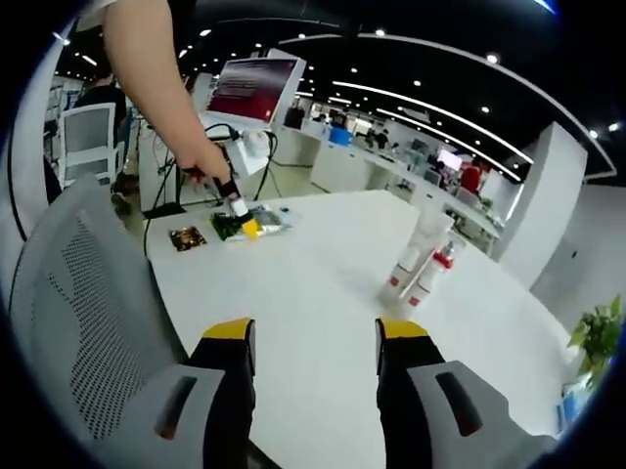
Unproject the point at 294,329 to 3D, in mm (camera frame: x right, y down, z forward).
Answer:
(-28, 137, 262)

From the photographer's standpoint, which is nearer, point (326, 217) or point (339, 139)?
point (326, 217)

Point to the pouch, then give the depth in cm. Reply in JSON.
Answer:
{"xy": [229, 228], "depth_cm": 37.4}

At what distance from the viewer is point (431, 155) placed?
4543 millimetres

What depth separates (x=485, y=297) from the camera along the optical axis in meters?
0.48

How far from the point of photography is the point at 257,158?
317 mm

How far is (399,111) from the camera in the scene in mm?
4521

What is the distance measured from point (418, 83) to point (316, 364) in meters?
4.78

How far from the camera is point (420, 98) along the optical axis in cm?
366.1

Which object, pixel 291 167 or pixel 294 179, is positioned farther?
pixel 291 167

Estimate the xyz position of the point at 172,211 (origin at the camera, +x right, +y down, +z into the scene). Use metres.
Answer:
(-1.151, -0.156, 1.385)

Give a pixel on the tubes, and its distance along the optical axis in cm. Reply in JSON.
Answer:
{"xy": [421, 255], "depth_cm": 29.7}

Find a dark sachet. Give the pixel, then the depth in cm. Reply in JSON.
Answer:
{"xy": [186, 237], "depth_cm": 33.1}

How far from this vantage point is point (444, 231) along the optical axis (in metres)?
0.28

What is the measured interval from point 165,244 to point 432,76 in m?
4.33

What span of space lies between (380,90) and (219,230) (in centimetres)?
537.3

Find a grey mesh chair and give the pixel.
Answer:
(78, 313)

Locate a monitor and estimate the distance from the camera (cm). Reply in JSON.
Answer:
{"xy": [259, 88], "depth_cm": 50.0}

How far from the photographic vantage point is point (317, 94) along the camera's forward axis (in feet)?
14.61

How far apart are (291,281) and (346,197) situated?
0.55 m

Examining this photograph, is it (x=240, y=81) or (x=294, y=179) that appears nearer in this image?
(x=240, y=81)

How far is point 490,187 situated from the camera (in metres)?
4.06
